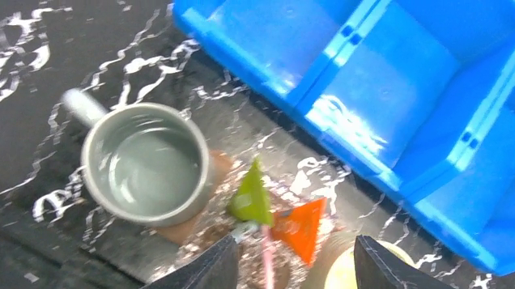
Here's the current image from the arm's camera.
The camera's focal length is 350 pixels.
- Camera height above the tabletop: 39.8 cm
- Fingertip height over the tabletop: 25.1 cm
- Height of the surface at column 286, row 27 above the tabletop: 0.0 cm
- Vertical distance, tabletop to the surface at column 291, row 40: 0.0 cm
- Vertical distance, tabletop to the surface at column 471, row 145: 10.8 cm
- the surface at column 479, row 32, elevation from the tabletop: 5.4 cm
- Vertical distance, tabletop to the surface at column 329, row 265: 11.3 cm
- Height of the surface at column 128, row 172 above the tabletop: 4.1 cm
